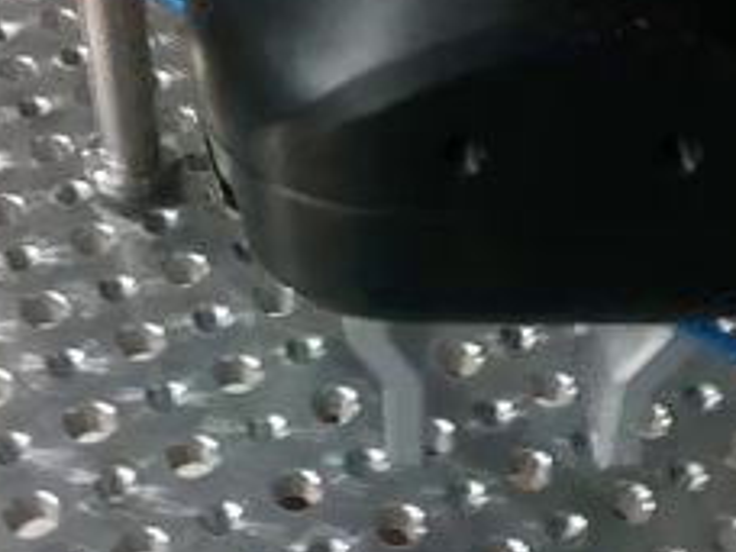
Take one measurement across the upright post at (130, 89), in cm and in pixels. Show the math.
Physical span: about 1.2 cm
Edge pixels: (93, 93), (154, 87)
Span in the image = sqrt((154 - 93)^2 + (93 - 87)^2) = 61 px
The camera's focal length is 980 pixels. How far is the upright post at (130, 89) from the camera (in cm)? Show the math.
Depth = focal length * physical span / span in the image = 980 * 1.2 / 61 = 19.3 cm
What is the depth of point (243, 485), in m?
0.180
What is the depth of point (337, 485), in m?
0.182
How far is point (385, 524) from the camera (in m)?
0.180
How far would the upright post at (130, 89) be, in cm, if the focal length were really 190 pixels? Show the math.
Depth = focal length * physical span / span in the image = 190 * 1.2 / 61 = 3.7 cm
